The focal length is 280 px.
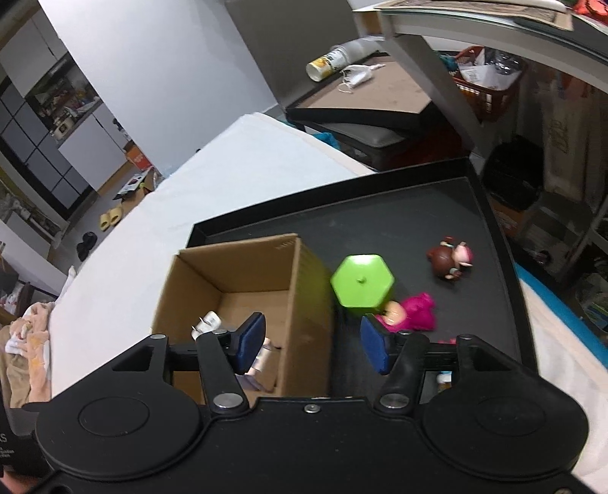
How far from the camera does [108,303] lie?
0.470 meters

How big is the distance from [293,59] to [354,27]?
25.8 centimetres

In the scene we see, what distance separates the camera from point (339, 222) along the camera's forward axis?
1.168ft

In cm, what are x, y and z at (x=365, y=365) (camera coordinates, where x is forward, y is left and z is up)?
(25.4, -5.0, -11.0)

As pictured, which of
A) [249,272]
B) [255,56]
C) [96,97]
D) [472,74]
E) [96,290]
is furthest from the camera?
[96,97]

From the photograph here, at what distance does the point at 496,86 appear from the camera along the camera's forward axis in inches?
15.28

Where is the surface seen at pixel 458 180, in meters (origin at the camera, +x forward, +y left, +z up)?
(0.321, -0.186, 0.090)

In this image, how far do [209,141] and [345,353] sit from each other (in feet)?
5.176

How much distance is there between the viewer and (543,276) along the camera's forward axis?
1.389ft

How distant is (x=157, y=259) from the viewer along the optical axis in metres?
0.478

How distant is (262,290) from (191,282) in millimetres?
84

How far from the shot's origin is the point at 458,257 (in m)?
0.250

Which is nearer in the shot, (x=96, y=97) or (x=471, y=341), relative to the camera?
(x=471, y=341)

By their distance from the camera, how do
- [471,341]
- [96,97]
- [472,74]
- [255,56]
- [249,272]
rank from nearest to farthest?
1. [471,341]
2. [249,272]
3. [472,74]
4. [255,56]
5. [96,97]

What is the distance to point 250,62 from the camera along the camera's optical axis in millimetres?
1346

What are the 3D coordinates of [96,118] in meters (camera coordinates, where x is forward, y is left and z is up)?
(1.768, 1.924, 1.175)

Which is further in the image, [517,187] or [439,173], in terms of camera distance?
[517,187]

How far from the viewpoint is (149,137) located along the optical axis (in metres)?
1.286

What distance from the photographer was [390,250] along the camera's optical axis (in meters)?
0.309

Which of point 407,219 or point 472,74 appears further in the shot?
point 472,74

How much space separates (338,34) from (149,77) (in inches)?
40.62

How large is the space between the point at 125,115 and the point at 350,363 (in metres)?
1.579

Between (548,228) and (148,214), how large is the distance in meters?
1.140
